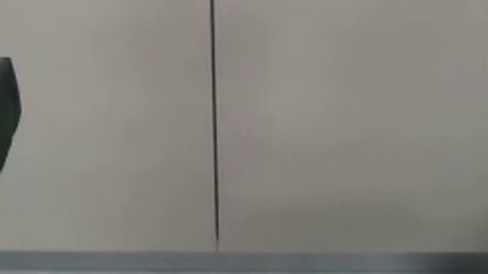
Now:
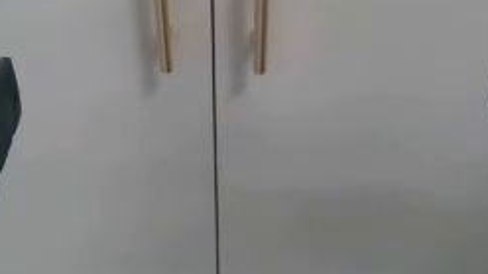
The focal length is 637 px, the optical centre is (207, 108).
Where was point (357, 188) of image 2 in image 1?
[379, 67]
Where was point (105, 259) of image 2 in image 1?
[86, 164]
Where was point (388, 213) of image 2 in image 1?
[415, 102]
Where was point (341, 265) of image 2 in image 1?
[358, 172]
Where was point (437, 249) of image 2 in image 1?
[470, 151]
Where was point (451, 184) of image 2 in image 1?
out of view
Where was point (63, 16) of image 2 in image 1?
out of view
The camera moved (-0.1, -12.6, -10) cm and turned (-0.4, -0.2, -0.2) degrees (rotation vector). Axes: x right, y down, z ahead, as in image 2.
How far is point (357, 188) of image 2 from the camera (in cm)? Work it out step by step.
In image 1: (379, 67)
Lens distortion: small
Without the rotation = (379, 67) rotated by (0.4, 0.2, 0.2) degrees = (382, 63)
Parallax in y = 63 - 188 = -125 px
Pixels from centre = 63 - 108 = -45 px
Depth = (focal length * move down - pixels from centre * move ahead) / parallax = (637 * (-12.6) - (-45) * (-10)) / (-125) = (-8026.2 - 450) / (-125) = -8476.2 / (-125) = 67.8 cm
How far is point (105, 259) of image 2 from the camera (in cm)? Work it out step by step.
In image 1: (86, 164)
Lens distortion: small
Without the rotation = (86, 164) rotated by (0.4, 0.2, 0.2) degrees = (88, 159)
Parallax in y = 159 - 259 = -100 px
Pixels from centre = 159 - 108 = 51 px
Depth = (focal length * move down - pixels from centre * move ahead) / parallax = (637 * (-12.6) - 51 * (-10)) / (-100) = (-8026.2 - (-510)) / (-100) = -7516.2 / (-100) = 75.2 cm
